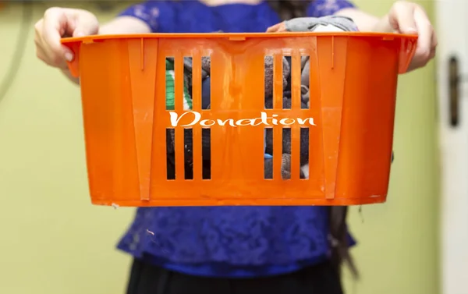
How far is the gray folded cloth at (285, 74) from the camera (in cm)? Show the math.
Opposite edges: (269, 55), (269, 97)
Actual span ≈ 4.4 cm
Apparent span = 97 − 55 = 42 px
Focal length ≈ 1100 px
Depth = focal length × actual span / apparent span = 1100 × 4.4 / 42 = 115.2 cm
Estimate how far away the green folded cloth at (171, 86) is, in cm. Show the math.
Opposite edges: (172, 57), (173, 109)
Actual span ≈ 5.4 cm
Apparent span = √((173 − 172)² + (109 − 57)²) = 52 px
Depth = focal length × actual span / apparent span = 1100 × 5.4 / 52 = 114.2 cm
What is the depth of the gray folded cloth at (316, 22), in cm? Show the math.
Opposite edges: (284, 23), (354, 23)
Actual span ≈ 7.6 cm
Apparent span = 354 − 284 = 70 px
Depth = focal length × actual span / apparent span = 1100 × 7.6 / 70 = 119.4 cm
